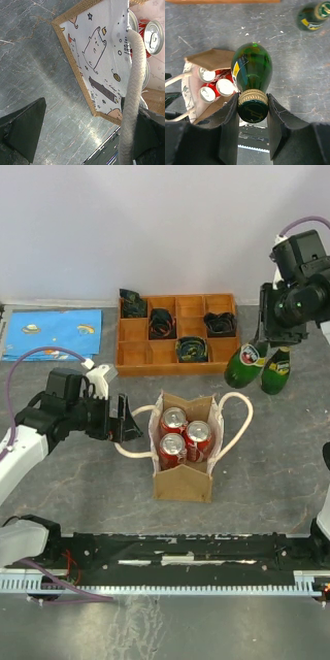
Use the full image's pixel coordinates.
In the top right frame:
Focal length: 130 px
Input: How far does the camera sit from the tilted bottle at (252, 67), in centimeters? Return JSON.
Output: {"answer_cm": 16.3}
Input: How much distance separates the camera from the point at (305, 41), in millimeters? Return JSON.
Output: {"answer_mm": 404}
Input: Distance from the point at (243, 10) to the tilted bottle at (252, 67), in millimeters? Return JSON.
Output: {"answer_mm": 329}
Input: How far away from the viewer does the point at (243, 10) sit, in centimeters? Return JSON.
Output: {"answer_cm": 41.7}
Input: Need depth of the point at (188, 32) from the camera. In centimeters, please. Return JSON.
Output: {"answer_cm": 48.4}
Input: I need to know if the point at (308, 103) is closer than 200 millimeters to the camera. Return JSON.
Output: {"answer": false}
